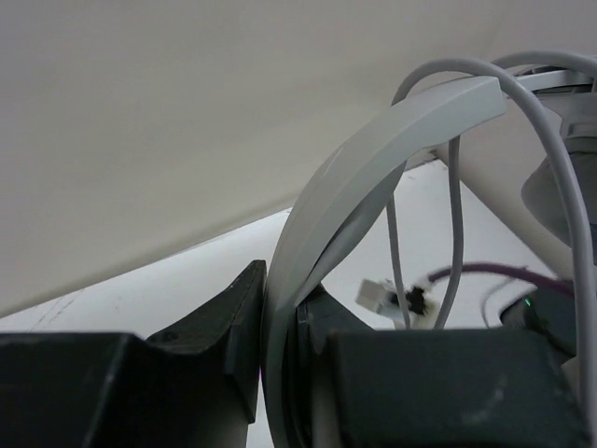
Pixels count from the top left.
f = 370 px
Need the closer of the surface at 113,197 and the surface at 342,114 to the camera.
(1) the surface at 113,197
(2) the surface at 342,114
-> (1)
Find the depth of the surface at 264,315.
(1) 19.6 inches
(2) 9.2 inches
(3) 4.3 inches
(4) 2.0 inches
-> (3)
How far does the surface at 71,76 lie from the point of view of this shot?
(1) 8.2 inches
(2) 15.8 inches
(3) 4.3 inches
(4) 2.2 inches
-> (2)
How far is the surface at 319,300 from me, looking through this camera?
(1) 2.4 inches
(2) 3.9 inches
(3) 6.2 inches
(4) 10.0 inches
-> (2)
How far back from the lens is the surface at 180,67?
(1) 18.0 inches
(2) 12.5 inches
-> (1)
Could you check if the surface at 312,143 is closer to the camera than 50 inches?
(1) Yes
(2) No
-> (1)
